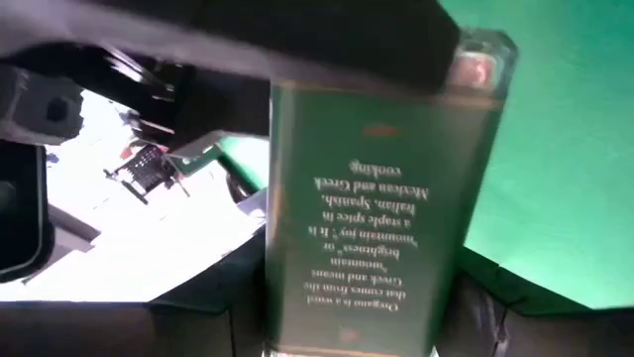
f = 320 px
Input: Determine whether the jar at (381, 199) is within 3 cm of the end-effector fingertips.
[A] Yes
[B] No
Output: [B] No
